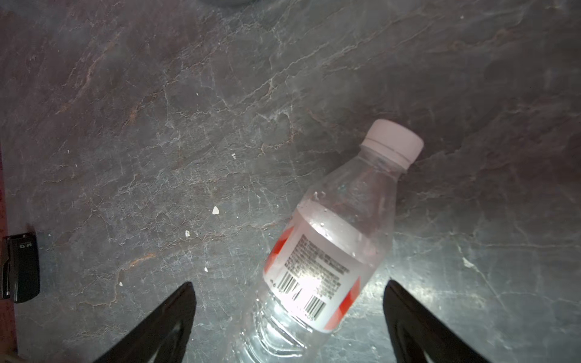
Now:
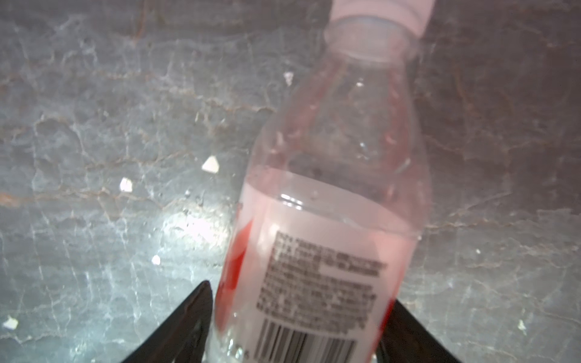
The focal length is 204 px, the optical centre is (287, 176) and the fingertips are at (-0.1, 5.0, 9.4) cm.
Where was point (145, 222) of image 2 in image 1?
[197, 250]
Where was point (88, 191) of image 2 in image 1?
[175, 241]
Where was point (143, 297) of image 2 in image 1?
[205, 293]
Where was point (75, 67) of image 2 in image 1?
[163, 189]
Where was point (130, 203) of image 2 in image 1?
[190, 241]
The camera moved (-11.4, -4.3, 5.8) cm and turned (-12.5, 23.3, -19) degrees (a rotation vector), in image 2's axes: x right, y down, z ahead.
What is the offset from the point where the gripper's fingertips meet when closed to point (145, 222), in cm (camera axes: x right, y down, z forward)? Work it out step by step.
Same point in image 1: (197, 250)
Lens distortion: small
Corrected for the turn = (197, 250) rotated by (12.5, -23.3, 19) degrees = (56, 161)
Disparity in x = 56 - 145 = -89 px
Pixels from centre = 56 - 287 = -231 px
Depth = (focal length · move right - pixels from centre · move ahead) / disparity = (204 · (-11.4) - (-231) · 5.8) / (-89) = (-2325.6 - (-1339.8)) / (-89) = -985.8 / (-89) = 11.1 cm
Right of the camera ≈ -7.7 cm
Down from the camera ≈ 2.3 cm
From the fingertips = (right, down, depth) - fingertips = (-7.7, 2.3, 11.1) - (-0.1, 5.0, 9.4) = (-7.6, -2.7, 1.7) cm
Is that point where the fingertips would close? no
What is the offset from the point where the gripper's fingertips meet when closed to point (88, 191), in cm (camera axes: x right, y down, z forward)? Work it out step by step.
Same point in image 1: (175, 241)
Lens distortion: small
Corrected for the turn = (175, 241) rotated by (12.5, -23.3, 19) degrees = (17, 140)
Disparity in x = 17 - 88 = -71 px
Pixels from centre = 17 - 287 = -270 px
Depth = (focal length · move right - pixels from centre · move ahead) / disparity = (204 · (-11.4) - (-270) · 5.8) / (-71) = (-2325.6 - (-1566)) / (-71) = -759.6 / (-71) = 10.7 cm
Right of the camera = (x - centre x) · depth / focal length = (88 - 287) · 10.7 / 204 = -10.4 cm
Down from the camera = (y - centre y) · depth / focal length = (191 - 176) · 10.7 / 204 = 0.8 cm
From the fingertips = (right, down, depth) - fingertips = (-10.4, 0.8, 10.7) - (-0.1, 5.0, 9.4) = (-10.3, -4.2, 1.3) cm
Is that point where the fingertips would close? no
